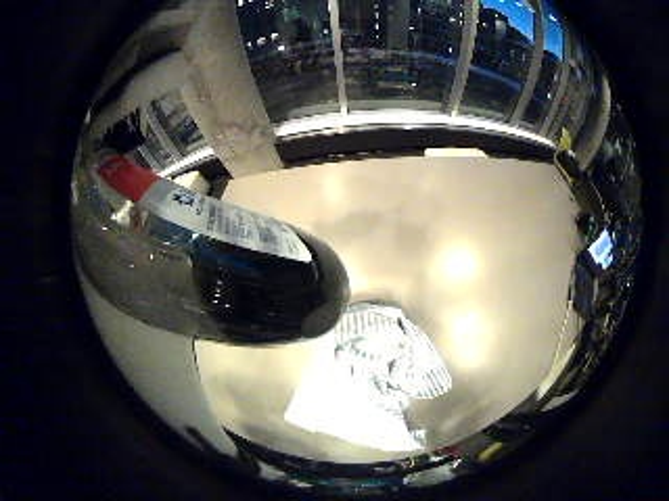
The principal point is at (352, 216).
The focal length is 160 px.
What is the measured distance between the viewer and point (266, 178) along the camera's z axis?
49.6 centimetres

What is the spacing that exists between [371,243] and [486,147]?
247.8 centimetres

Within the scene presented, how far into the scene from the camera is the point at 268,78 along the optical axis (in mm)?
1723

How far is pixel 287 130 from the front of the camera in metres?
1.375

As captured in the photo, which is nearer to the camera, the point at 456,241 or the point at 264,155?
the point at 456,241

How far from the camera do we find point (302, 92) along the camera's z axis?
152.2cm

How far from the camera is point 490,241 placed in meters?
0.346

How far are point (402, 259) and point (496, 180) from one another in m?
0.488

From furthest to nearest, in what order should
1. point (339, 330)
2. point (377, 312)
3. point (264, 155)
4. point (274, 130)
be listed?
point (274, 130) > point (264, 155) > point (377, 312) > point (339, 330)

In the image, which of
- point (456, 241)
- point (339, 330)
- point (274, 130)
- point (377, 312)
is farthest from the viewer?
point (274, 130)

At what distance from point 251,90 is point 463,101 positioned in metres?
2.183

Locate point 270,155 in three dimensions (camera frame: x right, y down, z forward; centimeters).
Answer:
(-77.0, -49.4, 126.2)

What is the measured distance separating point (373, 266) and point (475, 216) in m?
0.333

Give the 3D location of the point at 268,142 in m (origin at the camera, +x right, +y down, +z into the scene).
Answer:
(-0.770, -0.592, 1.203)

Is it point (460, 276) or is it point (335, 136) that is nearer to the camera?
point (460, 276)

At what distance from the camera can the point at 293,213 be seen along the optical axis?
16.46 inches

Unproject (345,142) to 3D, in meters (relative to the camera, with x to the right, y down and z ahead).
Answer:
(-0.105, -0.687, 1.527)

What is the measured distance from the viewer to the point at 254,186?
480mm

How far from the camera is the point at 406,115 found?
1.372m

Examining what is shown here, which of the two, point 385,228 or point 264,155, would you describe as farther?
point 264,155

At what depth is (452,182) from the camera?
1.493 feet

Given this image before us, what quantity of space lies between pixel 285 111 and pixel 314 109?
49.4 cm

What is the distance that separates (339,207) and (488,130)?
198.2 cm
